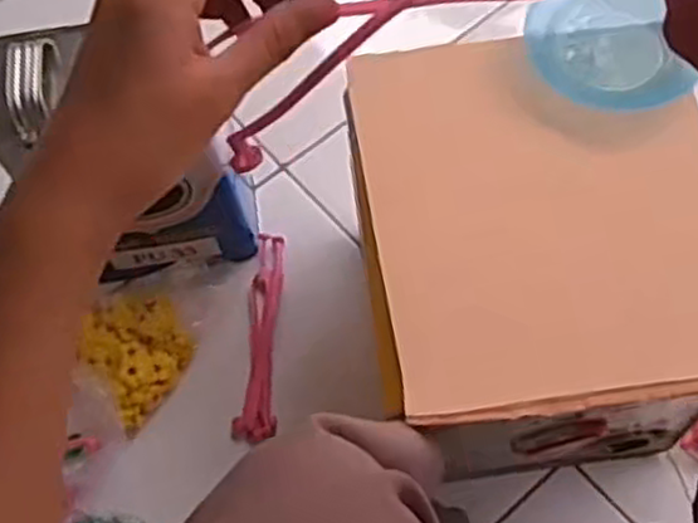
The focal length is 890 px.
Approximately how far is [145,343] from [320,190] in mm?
228

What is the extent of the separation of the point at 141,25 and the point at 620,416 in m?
0.486

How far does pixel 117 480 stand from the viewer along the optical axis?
0.751 m

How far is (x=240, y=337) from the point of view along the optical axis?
820mm

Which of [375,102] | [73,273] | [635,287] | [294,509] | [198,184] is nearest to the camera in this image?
[73,273]

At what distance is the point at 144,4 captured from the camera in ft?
0.926

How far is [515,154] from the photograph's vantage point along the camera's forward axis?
0.550 m

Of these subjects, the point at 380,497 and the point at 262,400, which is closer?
the point at 380,497

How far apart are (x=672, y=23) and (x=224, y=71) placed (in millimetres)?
145

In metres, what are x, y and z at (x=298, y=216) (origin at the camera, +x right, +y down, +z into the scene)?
(-0.049, -0.044, 0.872)

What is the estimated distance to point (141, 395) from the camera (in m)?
0.775

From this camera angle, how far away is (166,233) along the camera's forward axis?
2.648 feet

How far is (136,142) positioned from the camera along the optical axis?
0.958ft

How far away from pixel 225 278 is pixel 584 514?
1.245 ft

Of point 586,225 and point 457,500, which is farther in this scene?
point 457,500

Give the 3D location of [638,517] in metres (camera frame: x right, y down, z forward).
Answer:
(0.237, 0.209, 0.715)

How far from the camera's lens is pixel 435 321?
1.781ft

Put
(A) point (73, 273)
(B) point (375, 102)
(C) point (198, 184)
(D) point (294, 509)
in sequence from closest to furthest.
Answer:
(A) point (73, 273)
(D) point (294, 509)
(B) point (375, 102)
(C) point (198, 184)

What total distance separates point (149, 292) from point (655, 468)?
463mm

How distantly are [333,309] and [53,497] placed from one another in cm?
53.9

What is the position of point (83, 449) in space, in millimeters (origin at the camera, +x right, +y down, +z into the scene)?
(-223, 158, 755)

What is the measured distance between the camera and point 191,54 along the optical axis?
0.958 feet

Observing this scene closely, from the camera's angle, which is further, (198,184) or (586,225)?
(198,184)
